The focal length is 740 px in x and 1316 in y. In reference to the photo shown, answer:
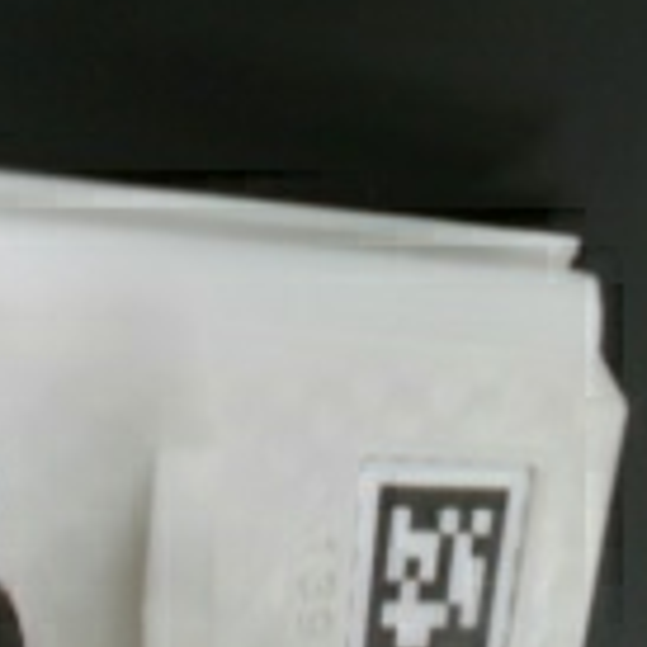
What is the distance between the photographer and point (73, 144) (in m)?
0.101

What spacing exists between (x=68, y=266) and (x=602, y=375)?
7.2cm

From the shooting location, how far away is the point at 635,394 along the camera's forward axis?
122 millimetres

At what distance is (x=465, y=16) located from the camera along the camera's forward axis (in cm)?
10.2

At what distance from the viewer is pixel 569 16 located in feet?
0.339

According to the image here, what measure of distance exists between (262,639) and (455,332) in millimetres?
38

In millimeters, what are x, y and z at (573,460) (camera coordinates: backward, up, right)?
(-106, -11, 36)

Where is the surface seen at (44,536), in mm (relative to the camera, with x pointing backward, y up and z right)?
(-100, -15, -36)

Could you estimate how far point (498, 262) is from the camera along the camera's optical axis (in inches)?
3.98

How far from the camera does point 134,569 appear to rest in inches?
4.05

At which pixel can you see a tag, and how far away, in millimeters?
[432, 569], 109 millimeters

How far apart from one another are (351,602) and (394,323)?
0.026 m

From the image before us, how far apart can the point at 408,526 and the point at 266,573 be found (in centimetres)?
2.0

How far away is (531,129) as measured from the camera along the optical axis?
107 millimetres

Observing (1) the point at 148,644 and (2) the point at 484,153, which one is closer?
(1) the point at 148,644

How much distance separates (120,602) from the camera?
0.104 meters
